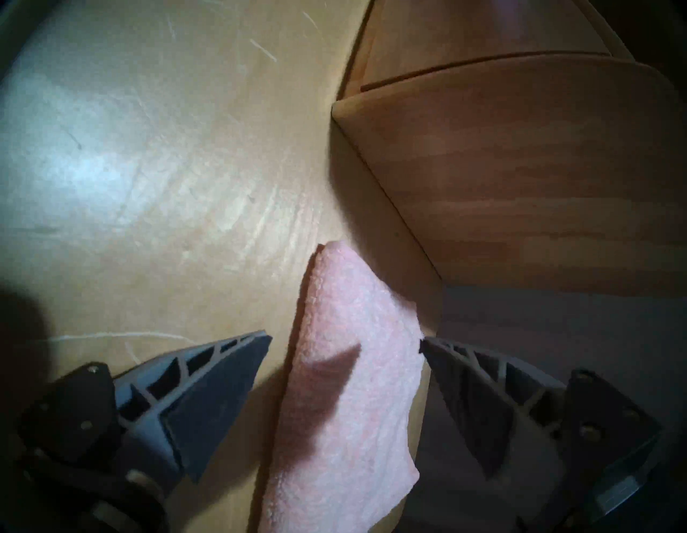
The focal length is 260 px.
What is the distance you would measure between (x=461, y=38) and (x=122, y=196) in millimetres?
177

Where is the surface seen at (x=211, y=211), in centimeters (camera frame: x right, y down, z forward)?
(-4.7, -1.9, 9.4)

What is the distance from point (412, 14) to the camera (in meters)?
0.154

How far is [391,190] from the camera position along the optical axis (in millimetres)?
212

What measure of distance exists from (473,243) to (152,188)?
0.282m

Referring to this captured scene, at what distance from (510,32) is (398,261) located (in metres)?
0.192

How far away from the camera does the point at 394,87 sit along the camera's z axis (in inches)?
5.16

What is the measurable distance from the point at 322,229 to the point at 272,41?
0.098 m

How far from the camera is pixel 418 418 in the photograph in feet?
1.180

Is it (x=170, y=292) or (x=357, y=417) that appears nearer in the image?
(x=170, y=292)

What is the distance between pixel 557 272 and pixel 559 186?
7.32 inches

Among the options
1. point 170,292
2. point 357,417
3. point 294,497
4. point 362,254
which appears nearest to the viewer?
point 170,292

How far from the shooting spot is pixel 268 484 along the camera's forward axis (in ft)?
0.370

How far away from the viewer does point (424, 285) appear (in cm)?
33.4

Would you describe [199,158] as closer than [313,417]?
Yes

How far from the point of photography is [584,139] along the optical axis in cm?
11.6

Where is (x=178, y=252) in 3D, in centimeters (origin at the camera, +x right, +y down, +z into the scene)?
(-5.4, -0.4, 8.4)

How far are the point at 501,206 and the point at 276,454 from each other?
0.746 feet

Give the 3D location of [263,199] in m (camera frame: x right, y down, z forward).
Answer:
(-0.034, -0.028, 0.114)

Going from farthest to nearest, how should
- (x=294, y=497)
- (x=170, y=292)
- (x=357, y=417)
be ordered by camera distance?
(x=357, y=417)
(x=294, y=497)
(x=170, y=292)

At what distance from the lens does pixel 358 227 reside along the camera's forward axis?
18.6cm

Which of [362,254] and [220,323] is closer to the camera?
[220,323]

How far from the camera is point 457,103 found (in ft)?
0.409
